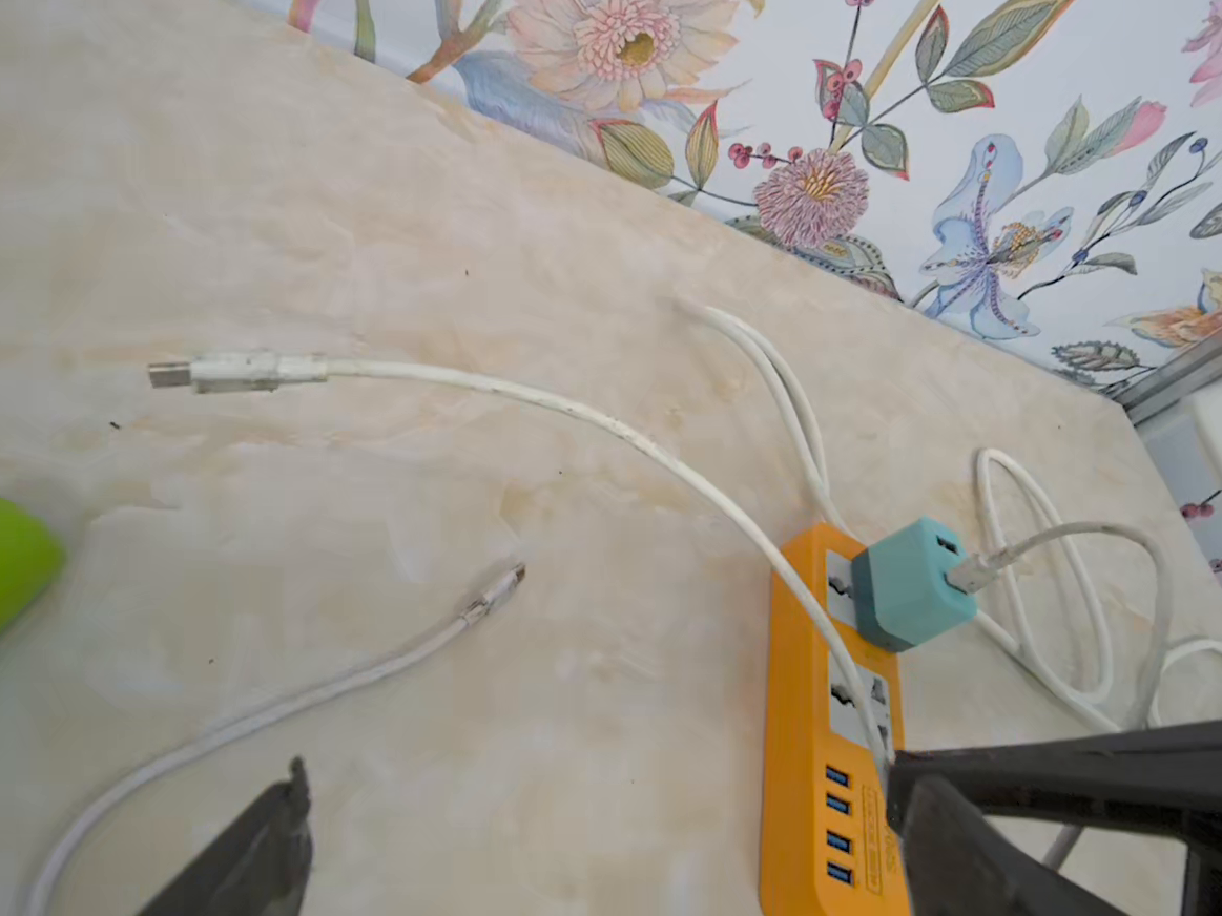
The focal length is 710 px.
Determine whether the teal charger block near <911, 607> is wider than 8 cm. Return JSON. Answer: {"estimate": false}
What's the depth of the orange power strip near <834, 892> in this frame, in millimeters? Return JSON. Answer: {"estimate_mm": 244}
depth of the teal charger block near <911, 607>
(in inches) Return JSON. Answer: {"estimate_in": 11.8}
